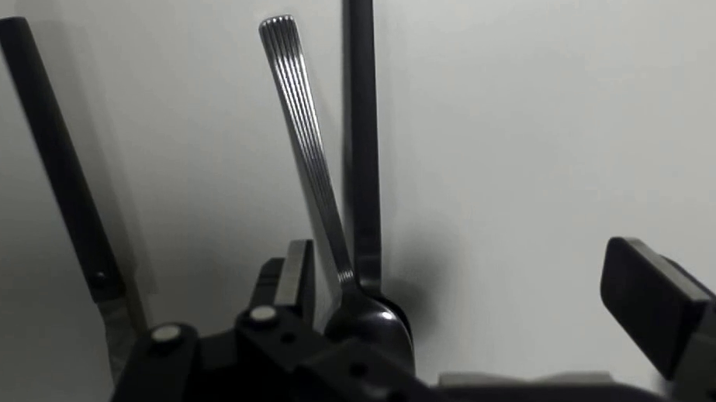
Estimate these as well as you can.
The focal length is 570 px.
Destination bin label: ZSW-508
does the camera sit more than 6 in from the black-handled utensil at (365, 130)
True or false? -> True
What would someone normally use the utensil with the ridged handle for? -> Eating or stirring food
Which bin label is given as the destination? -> ZSW-508
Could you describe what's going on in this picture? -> A few pieces of cutlery lie on a plain, pale surface, including a shiny metal one with a grooved handle next to one with a dark, straight handle. Another dark-handled utensil lies apart on the left. Black gripper parts reach in from the bottom and right, hiding some of the view.
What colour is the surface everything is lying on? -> Pale grey or off-white
